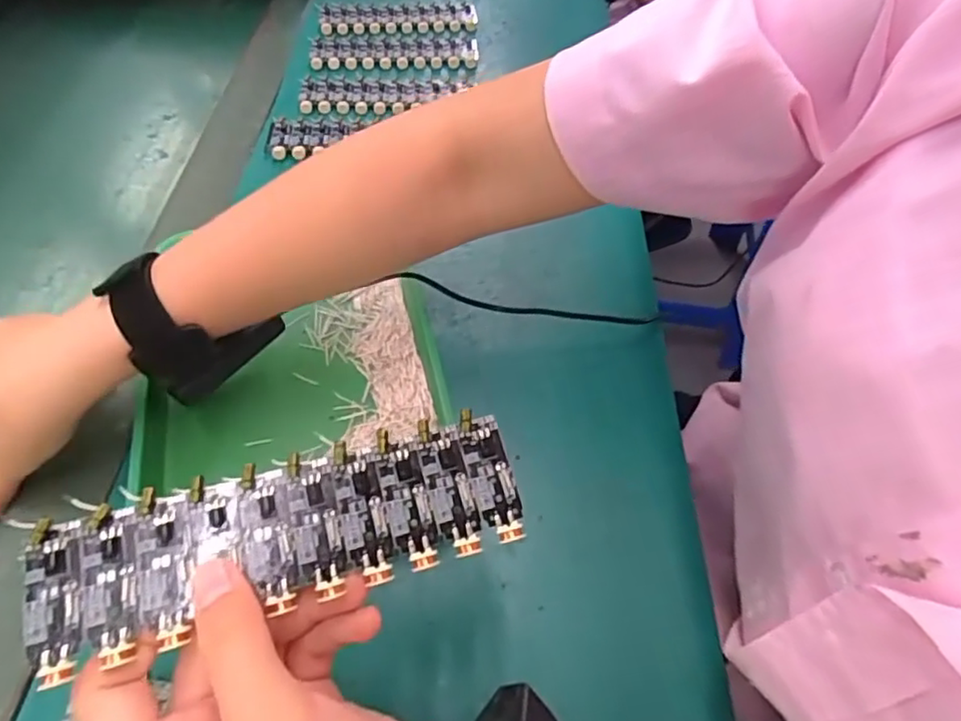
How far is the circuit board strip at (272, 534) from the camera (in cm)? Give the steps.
Opposite edges: (22, 613), (509, 458)
Actual size ≈ 16.7 cm
Size in pixels = √((509 - 22)² + (613 - 458)²) = 511 px
Focal length ≈ 620 px
Distance = focal length × actual size / size in pixels = 620 × 16.7 / 511 = 20.3 cm
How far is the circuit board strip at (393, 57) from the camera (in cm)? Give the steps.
Opposite edges: (308, 57), (478, 53)
Actual size ≈ 15.9 cm
Size in pixels = √((478 - 308)² + (57 - 53)²) = 170 px
Distance = focal length × actual size / size in pixels = 620 × 15.9 / 170 = 58.0 cm
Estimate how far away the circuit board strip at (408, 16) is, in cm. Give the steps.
Opposite edges: (318, 20), (477, 16)
Actual size ≈ 15.8 cm
Size in pixels = √((477 - 318)² + (20 - 16)²) = 159 px
Distance = focal length × actual size / size in pixels = 620 × 15.8 / 159 = 61.6 cm
